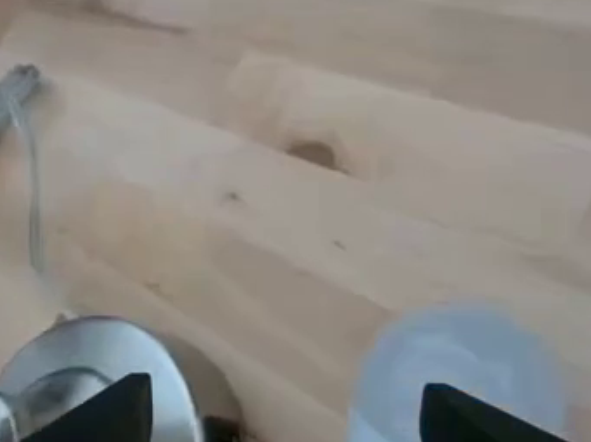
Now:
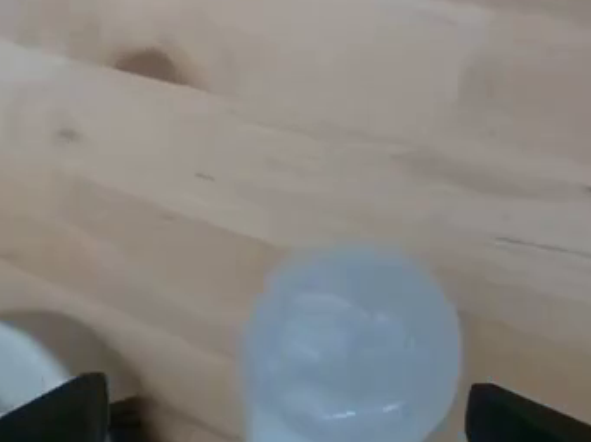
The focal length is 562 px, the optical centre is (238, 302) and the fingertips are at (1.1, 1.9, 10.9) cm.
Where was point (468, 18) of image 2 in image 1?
out of view
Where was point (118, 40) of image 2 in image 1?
[293, 132]
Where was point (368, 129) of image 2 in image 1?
[498, 229]
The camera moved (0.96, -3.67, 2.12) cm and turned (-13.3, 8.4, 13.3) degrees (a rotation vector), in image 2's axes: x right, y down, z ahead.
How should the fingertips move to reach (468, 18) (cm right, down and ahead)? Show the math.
In image 1: out of view, so can't triangulate
Depth by eye ≈ 17.2 cm
Right of the camera = (x − centre x) × depth / focal length = (468 − 238) × 17.2 / 562 = 7.0 cm
Down from the camera = (y − centre y) × depth / focal length = (18 − 302) × 17.2 / 562 = -8.7 cm
From the fingertips = (right, down, depth) − fingertips = (7.0, -8.7, 17.2) − (1.1, 1.9, 10.9) = (5.9, -10.6, 6.3) cm
Is that point where the fingertips would close? no
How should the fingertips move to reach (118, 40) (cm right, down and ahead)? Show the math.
In image 1: (293, 132)
Lens distortion: small
Without the rotation = (293, 132) rotated by (13.3, -8.4, -13.3) degrees = (151, -23)
Parallax in y = -23 − 40 = -63 px
Pixels from centre = -23 − 302 = -325 px
Depth = (focal length × move down − pixels from centre × move ahead) / parallax = (562 × (-3.67) − (-325) × 2.12) / (-63) = (-2062.54 − (-689)) / (-63) = -1373.54 / (-63) = 21.8 cm
Right of the camera = (x − centre x) × depth / focal length = (118 − 238) × 21.8 / 562 = -4.7 cm
Down from the camera = (y − centre y) × depth / focal length = (40 − 302) × 21.8 / 562 = -10.2 cm
From the fingertips = (right, down, depth) − fingertips = (-4.7, -10.2, 21.8) − (1.1, 1.9, 10.9) = (-5.8, -12.1, 10.9) cm
Is that point where the fingertips would close? no
